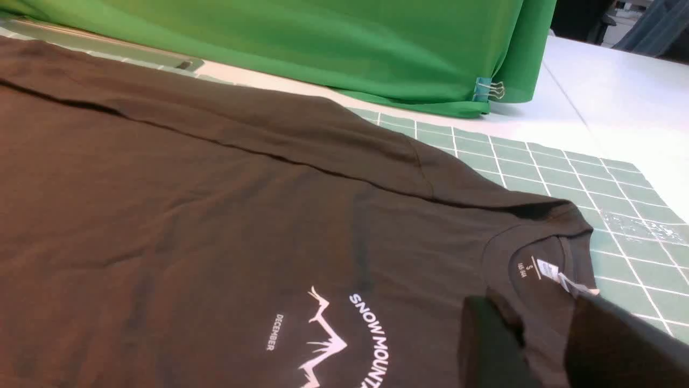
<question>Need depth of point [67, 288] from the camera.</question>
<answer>11.2 inches</answer>
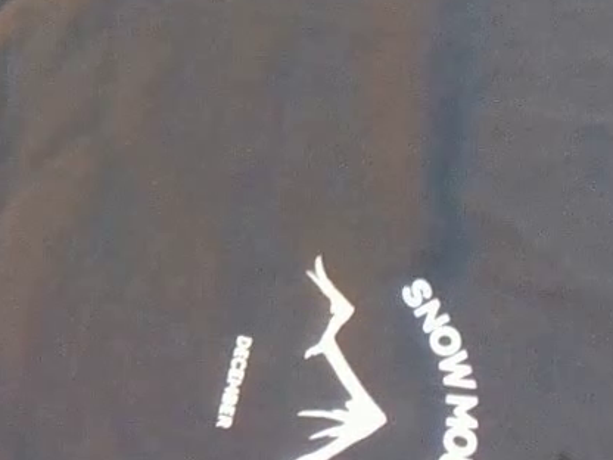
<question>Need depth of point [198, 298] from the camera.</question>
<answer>15.4 inches</answer>
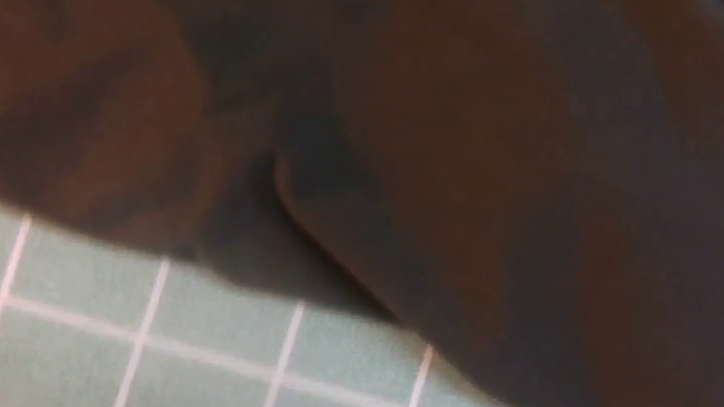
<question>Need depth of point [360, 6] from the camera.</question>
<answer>12.0 inches</answer>
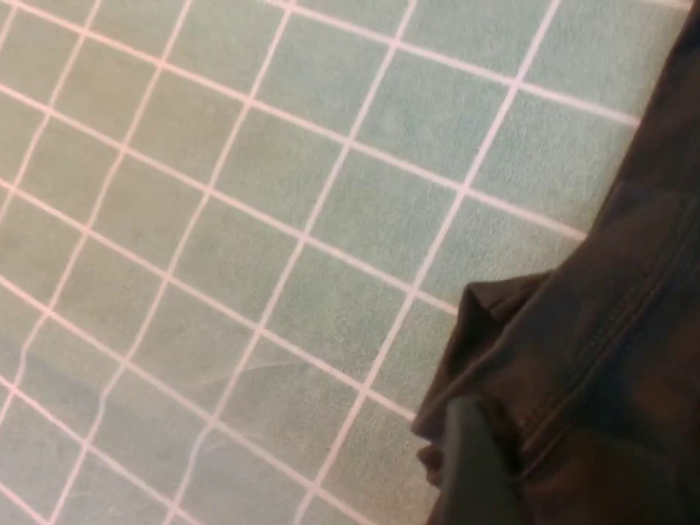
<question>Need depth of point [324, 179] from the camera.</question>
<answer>9.1 inches</answer>
